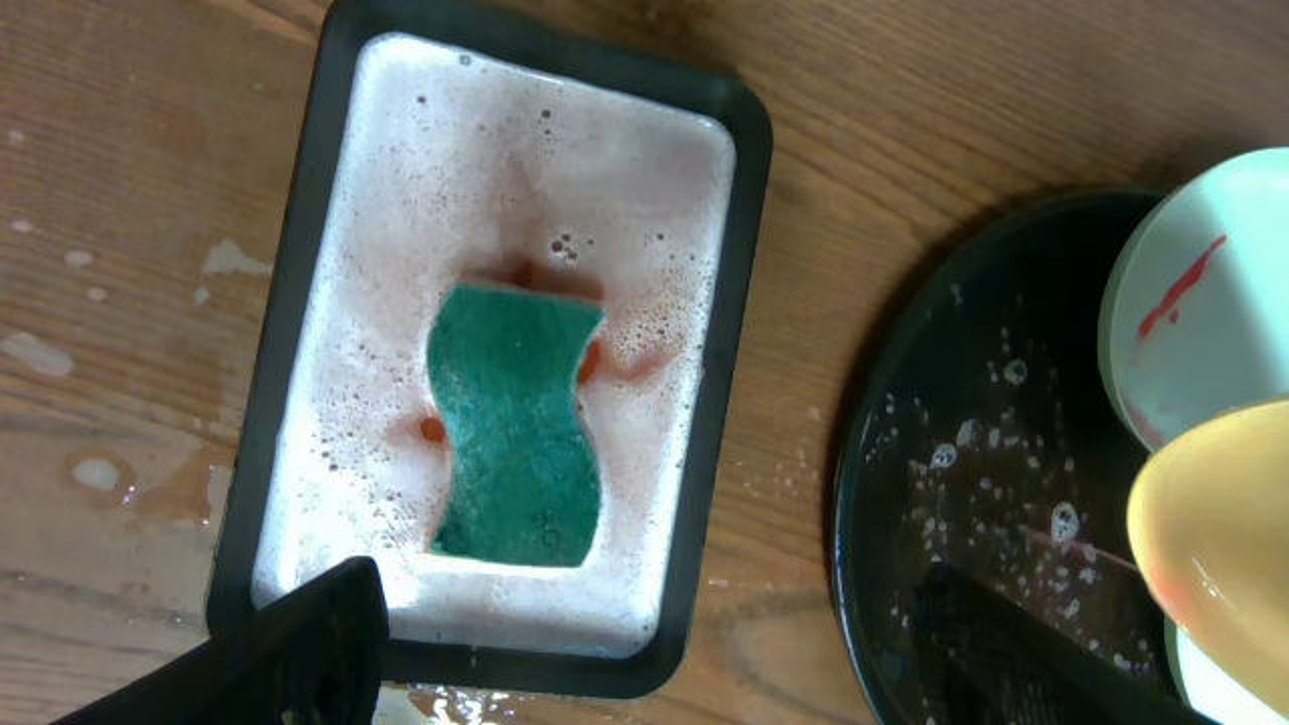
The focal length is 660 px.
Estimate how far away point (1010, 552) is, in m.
0.355
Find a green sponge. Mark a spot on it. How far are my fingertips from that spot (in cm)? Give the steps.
Where the fingertips would meet: at (643, 594), depth ≈ 9.5 cm
Green sponge: at (512, 333), depth ≈ 27.7 cm
Ahead = object depth - fingertip depth = 27.7 - 9.5 = 18.2 cm
Right of the fingertips ≈ -5.7 cm
Down from the fingertips ≈ -4.6 cm
Straight-line distance = √(ahead² + right² + down²) = √(18.2² + (-5.7)² + (-4.6)²) = 19.6 cm
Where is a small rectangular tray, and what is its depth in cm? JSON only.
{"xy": [579, 681], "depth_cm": 28.2}
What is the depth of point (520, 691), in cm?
27.2
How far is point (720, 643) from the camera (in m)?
0.325
